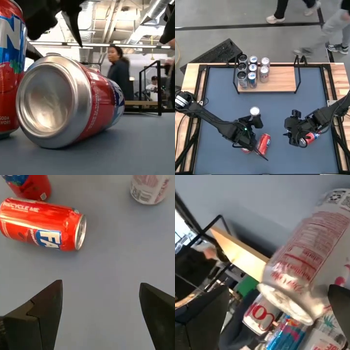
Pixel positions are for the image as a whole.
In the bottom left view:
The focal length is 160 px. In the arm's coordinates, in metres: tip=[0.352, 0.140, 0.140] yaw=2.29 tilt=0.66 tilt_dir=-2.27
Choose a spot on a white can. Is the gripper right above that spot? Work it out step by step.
White can: at (149, 189)
Where the gripper would land: (105, 301)
Offset right in the image ≈ 0.076 m
Offset up in the image ≈ 0.170 m
Image right, in the arm's axes = (cos(yaw), sin(yaw)) = (cos(2.29), sin(2.29)) = (-0.659, 0.752)
Image up, in the arm's axes = (-sin(yaw), cos(yaw)) = (-0.752, -0.659)
Move = offset right × image right + offset up × image up = 0.076 × (-0.659, 0.752) + 0.170 × (-0.752, -0.659) = (-0.178, -0.055) m
Target = tip + move = (0.352, 0.140) + (-0.178, -0.055) = (0.174, 0.085) m
Length of the move = √((-0.178)² + (-0.055)²) = 0.186 m
Lined up (within 0.02 m)? 0.186 ≥ 0.02, so no
